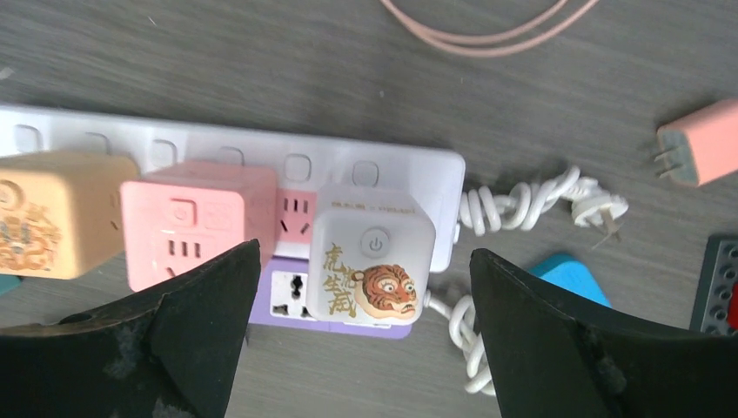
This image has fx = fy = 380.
Question: After applying np.flipud to the image, which would appear lower, the white cube socket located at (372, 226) or the white plastic power strip?
Answer: the white plastic power strip

Question: If a banner gradually covered the image from the bottom up, which of the white plastic power strip or the white cube socket would be hidden first?
Answer: the white cube socket

